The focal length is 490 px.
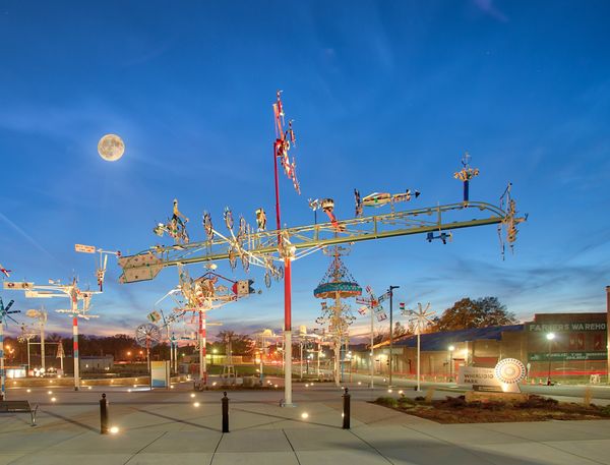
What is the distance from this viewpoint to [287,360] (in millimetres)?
19469

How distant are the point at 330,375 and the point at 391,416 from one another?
4132 centimetres

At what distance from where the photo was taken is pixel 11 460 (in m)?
10.7

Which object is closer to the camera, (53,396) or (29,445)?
(29,445)

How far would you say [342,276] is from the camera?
164 feet

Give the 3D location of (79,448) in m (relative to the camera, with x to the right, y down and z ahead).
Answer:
(-5.43, 5.20, 11.90)

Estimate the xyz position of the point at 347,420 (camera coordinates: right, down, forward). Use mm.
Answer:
(1224, 5457, 14312)

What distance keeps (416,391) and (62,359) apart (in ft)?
158

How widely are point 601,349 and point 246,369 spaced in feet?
154

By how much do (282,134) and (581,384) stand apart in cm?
3865

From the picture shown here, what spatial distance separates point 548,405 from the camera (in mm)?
18984

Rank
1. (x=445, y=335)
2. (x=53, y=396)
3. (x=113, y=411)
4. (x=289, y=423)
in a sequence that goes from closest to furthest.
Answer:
(x=289, y=423)
(x=113, y=411)
(x=53, y=396)
(x=445, y=335)

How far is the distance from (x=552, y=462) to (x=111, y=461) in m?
9.26

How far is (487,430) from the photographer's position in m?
14.0

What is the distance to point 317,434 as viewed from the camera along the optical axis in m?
13.4

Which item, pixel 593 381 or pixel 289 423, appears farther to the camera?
pixel 593 381

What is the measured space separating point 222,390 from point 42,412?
12771 millimetres

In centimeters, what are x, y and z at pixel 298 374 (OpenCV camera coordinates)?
(-73, 1581, 5478)

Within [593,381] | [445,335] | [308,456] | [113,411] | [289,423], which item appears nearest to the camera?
[308,456]

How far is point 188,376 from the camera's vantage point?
49344 millimetres

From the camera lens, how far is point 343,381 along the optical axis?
165ft

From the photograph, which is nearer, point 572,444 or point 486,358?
point 572,444

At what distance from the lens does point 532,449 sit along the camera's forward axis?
1146 centimetres
